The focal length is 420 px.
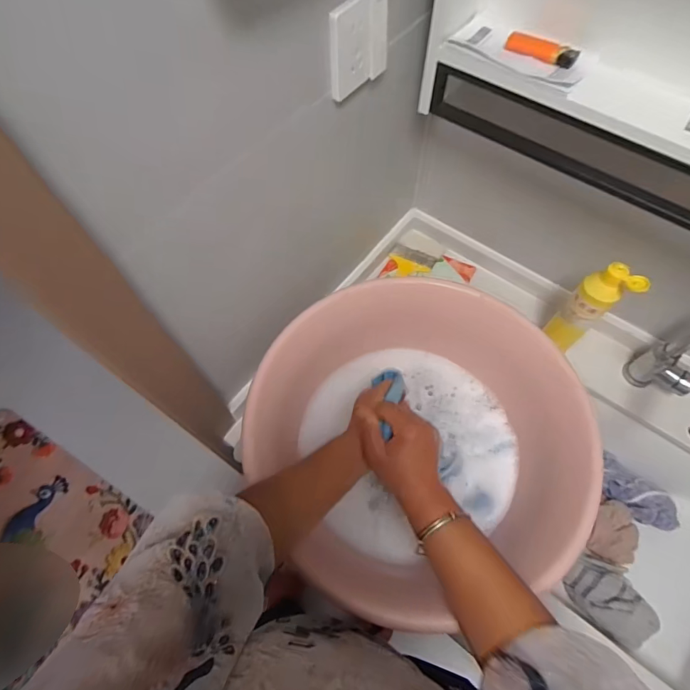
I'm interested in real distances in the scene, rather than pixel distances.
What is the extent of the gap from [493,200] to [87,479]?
1.53m

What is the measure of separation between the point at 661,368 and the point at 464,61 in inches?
21.95

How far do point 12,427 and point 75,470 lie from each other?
0.30 meters

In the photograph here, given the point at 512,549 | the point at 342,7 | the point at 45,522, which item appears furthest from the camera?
the point at 45,522

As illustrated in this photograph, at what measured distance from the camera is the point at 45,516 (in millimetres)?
1366

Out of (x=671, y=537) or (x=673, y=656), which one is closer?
(x=673, y=656)

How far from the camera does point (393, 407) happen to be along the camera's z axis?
0.46 meters

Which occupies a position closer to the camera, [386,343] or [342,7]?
[342,7]

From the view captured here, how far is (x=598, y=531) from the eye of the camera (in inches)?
28.06

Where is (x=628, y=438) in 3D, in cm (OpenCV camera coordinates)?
(51.1, 16.9, 75.7)

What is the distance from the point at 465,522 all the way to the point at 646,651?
50.5 centimetres

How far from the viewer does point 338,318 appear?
0.60 meters

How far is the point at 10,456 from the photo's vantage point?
149.5cm

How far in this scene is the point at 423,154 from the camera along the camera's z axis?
2.532 feet

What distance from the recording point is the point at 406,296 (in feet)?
2.01

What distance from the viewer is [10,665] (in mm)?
1131

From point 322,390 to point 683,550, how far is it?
65.2cm

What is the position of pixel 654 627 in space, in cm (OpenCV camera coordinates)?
(44.6, 40.7, 60.6)

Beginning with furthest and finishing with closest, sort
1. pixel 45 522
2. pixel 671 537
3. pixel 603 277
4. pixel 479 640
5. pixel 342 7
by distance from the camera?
1. pixel 45 522
2. pixel 671 537
3. pixel 603 277
4. pixel 342 7
5. pixel 479 640

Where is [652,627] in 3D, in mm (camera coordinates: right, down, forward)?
(445, 408, 607)

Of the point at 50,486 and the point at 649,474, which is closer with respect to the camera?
the point at 649,474

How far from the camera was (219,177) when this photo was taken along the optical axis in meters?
0.43

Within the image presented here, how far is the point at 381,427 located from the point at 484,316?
265 millimetres
